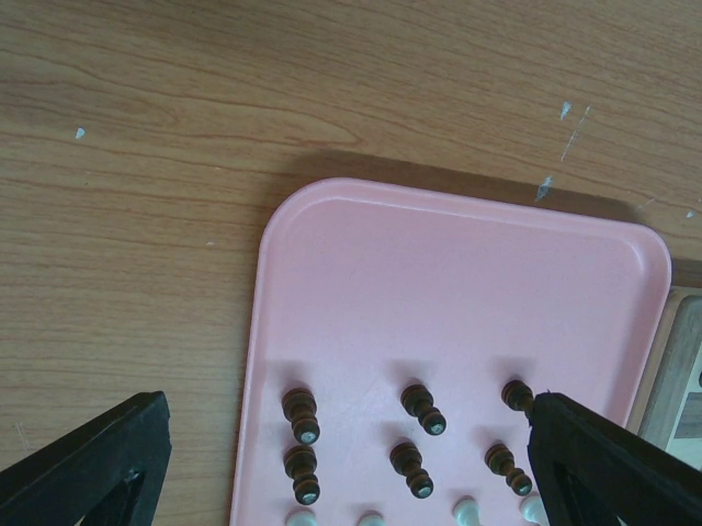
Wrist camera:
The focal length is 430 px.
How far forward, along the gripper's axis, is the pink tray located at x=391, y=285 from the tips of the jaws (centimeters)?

10.8 centimeters

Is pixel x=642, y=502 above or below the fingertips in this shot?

Below

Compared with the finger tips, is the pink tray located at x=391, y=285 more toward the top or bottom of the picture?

Top

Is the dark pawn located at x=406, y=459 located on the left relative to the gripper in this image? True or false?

False

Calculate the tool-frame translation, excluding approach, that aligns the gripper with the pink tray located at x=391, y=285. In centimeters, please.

Right by 1.9 centimeters, down by 2.3 centimeters

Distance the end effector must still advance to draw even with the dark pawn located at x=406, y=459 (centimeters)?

8.4 centimeters

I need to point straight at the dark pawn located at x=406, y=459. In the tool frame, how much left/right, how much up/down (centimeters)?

Right by 2.9 centimeters, down by 11.0 centimeters

